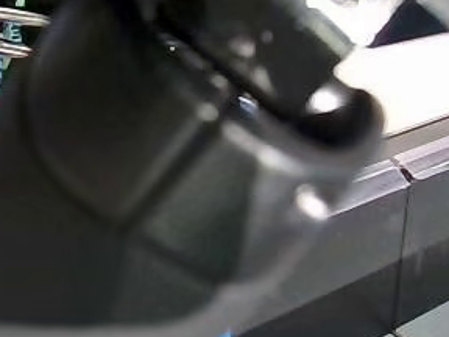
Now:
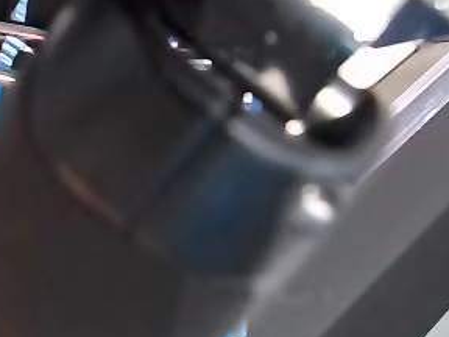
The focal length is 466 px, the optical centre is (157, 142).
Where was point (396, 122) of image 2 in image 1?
hidden
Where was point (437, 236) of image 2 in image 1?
[272, 333]
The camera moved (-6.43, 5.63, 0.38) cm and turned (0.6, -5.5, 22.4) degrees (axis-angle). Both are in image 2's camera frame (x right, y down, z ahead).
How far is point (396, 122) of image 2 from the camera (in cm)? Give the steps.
Same point in image 1: hidden, so can't triangulate
Estimated depth ≈ 62.0 cm
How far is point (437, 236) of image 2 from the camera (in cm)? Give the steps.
Same point in image 1: (272, 333)
Lens distortion: small
With the camera's turn undone = (272, 333) rotated by (-0.6, 5.5, -22.4) degrees = (389, 276)
Disparity in x = 389 - 437 = -48 px
Pixels from centre = 389 - 157 = 232 px
Depth = (focal length × move right - pixels from centre × move ahead) / disparity = (466 × (-6.43) - 232 × 0.38) / (-48) = (-2996.38 - 88.16) / (-48) = -3084.54 / (-48) = 64.3 cm
